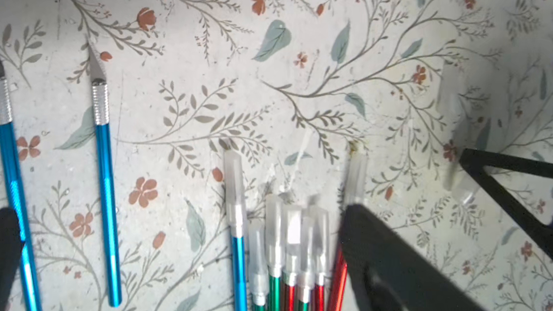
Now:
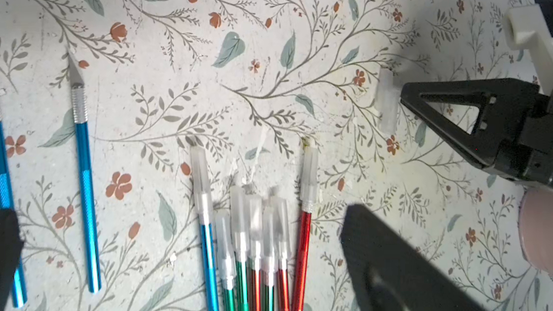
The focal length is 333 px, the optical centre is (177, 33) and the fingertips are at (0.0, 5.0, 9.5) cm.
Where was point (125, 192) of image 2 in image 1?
[150, 199]
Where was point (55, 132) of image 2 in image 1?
[72, 133]
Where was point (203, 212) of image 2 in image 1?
[236, 222]
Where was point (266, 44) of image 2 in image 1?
[316, 34]
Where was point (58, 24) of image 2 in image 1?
[76, 10]
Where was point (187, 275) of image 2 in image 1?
[215, 287]
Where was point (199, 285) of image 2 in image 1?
[227, 298]
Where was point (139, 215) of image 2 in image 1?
[164, 224]
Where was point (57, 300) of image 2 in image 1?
out of view
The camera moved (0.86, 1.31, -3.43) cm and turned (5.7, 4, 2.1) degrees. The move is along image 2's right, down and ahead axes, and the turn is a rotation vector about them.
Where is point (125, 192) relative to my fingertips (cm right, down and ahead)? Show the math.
In image 1: (150, 199)
Lens distortion: small
Without the rotation = (150, 199) rotated by (-5.7, -4, -2.1) degrees = (131, 246)
Disparity in y = 246 − 192 = 54 px
Pixels from centre = 246 − 33 = 213 px
Depth = (focal length × move down − pixels from centre × move ahead) ÷ disparity = (333 × 1.31 − 213 × (-3.43)) ÷ 54 = (436.23 − (-730.59)) ÷ 54 = 1166.82 ÷ 54 = 21.6 cm
Right of the camera ≈ -3.4 cm
Down from the camera ≈ 9.7 cm
Offset = (right, down, depth) − fingertips = (-3.4, 9.7, 21.6) − (0.0, 5.0, 9.5) = (-3.4, 4.7, 12.1) cm
Between the fingers? no
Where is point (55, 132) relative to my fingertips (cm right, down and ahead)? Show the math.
In image 1: (72, 133)
Lens distortion: small
Without the rotation = (72, 133) rotated by (-5.7, -4, -2.1) degrees = (46, 178)
Disparity in y = 178 − 132 = 46 px
Pixels from centre = 178 − 33 = 145 px
Depth = (focal length × move down − pixels from centre × move ahead) ÷ disparity = (333 × 1.31 − 145 × (-3.43)) ÷ 46 = (436.23 − (-497.35)) ÷ 46 = 933.58 ÷ 46 = 20.3 cm
Right of the camera ≈ -7.5 cm
Down from the camera ≈ 5.6 cm
Offset = (right, down, depth) − fingertips = (-7.5, 5.6, 20.3) − (0.0, 5.0, 9.5) = (-7.5, 0.6, 10.8) cm
Between the fingers? no
